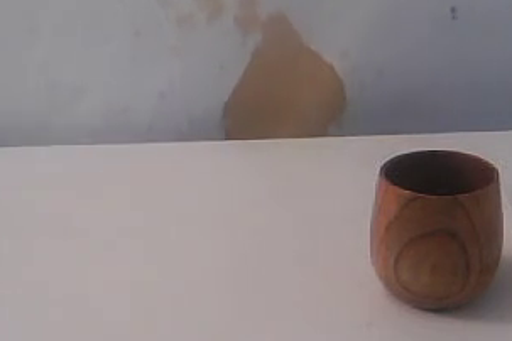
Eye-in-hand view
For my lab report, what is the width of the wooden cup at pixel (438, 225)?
Roughly 7.2 cm.
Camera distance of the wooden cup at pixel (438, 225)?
Maybe 45.2 cm.
